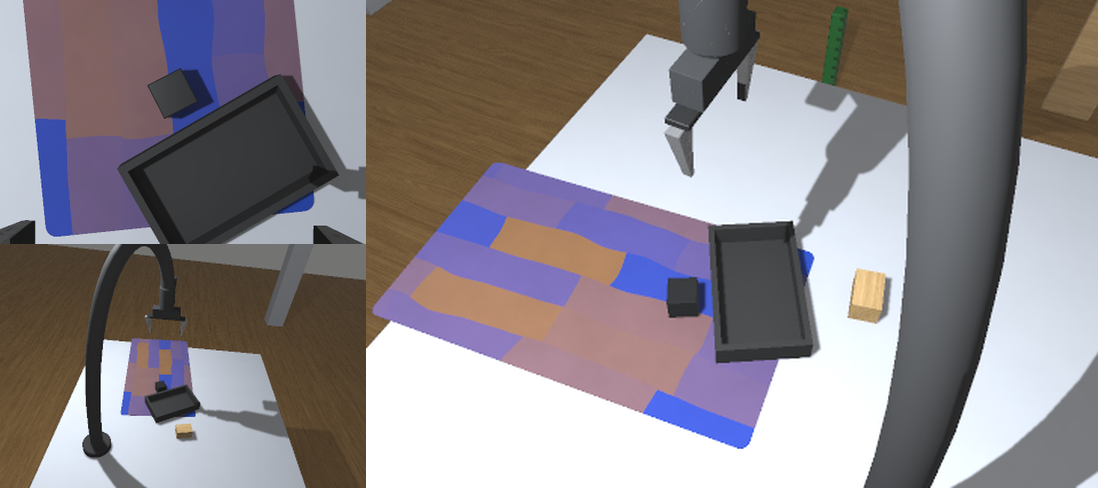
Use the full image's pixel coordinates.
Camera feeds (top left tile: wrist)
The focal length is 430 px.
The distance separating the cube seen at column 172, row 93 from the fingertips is 10.9 in.
